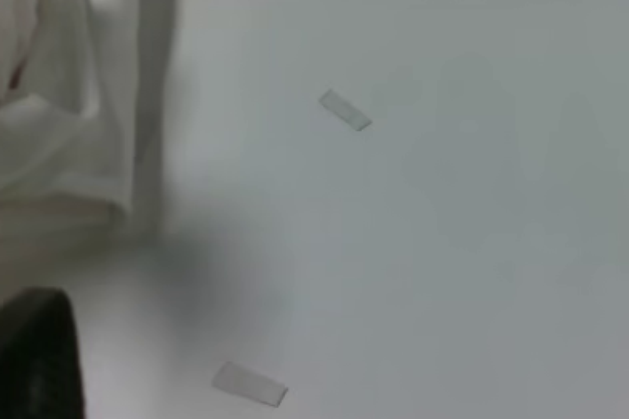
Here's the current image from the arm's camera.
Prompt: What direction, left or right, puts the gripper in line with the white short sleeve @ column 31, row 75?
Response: left

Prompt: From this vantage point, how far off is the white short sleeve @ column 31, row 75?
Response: 15.1 in

